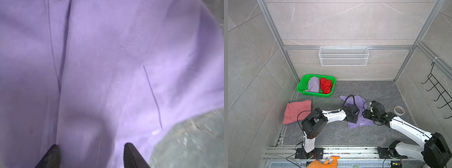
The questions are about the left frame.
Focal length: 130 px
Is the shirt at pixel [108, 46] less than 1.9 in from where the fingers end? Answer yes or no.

No

